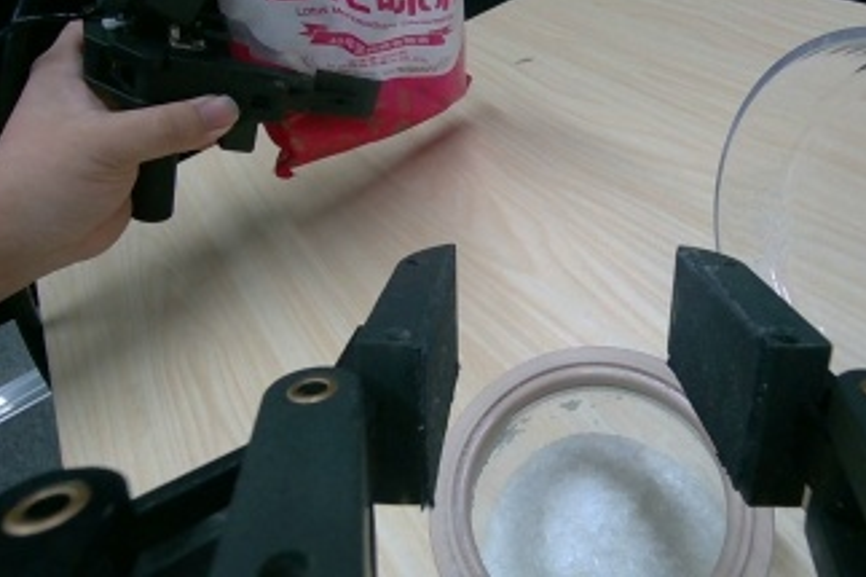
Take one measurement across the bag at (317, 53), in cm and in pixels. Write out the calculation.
Actual span ≈ 12.7 cm
Edges: (235, 55), (463, 50)
Apparent span = √((463 − 235)² + (55 − 50)²) = 228 px
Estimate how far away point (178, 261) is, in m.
0.372
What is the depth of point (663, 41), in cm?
46.1
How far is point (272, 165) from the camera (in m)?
0.432
